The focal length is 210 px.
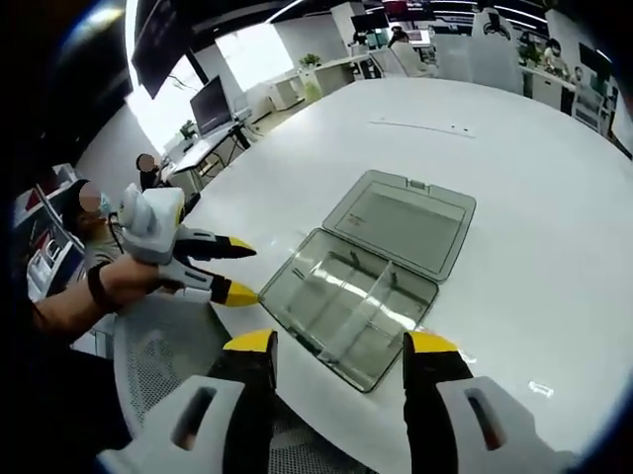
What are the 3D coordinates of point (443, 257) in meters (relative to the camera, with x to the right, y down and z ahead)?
(0.113, 0.017, 0.192)

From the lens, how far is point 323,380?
0.189m

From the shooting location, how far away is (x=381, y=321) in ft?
0.692

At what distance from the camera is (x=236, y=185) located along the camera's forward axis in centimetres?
54.0

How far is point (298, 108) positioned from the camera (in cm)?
352.8

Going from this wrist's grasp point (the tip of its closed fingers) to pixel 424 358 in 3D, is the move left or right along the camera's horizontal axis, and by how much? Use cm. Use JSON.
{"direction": "right", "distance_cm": 2.8}

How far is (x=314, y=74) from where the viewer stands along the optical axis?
2813 mm

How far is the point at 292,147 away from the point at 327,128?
123mm

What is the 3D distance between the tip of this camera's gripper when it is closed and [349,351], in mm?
98

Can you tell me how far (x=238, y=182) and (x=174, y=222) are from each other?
425mm

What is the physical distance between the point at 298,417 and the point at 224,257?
23.5cm

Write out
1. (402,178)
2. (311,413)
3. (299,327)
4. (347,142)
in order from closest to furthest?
(311,413)
(299,327)
(402,178)
(347,142)

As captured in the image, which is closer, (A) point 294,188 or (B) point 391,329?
(B) point 391,329

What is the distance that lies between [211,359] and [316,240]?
0.226 m

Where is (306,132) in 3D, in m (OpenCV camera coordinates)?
(-0.087, -0.348, 0.604)

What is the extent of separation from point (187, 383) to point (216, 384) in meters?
0.012

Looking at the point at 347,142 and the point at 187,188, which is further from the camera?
the point at 187,188

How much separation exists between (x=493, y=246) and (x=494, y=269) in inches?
1.30

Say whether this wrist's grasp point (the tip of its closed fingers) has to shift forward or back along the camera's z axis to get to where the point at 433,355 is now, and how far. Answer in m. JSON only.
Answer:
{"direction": "back", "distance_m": 0.056}

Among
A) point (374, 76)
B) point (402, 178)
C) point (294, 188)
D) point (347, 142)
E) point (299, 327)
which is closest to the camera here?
point (299, 327)

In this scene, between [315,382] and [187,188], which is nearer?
[315,382]

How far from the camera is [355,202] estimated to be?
0.921ft

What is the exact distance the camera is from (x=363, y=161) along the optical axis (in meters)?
0.399

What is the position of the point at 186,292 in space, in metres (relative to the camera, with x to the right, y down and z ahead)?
(-0.160, 0.057, 0.182)

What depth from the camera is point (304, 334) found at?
23.0 centimetres

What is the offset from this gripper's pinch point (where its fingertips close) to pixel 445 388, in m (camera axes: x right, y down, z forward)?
(0.026, -0.006, -0.078)

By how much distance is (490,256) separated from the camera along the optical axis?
8.02 inches
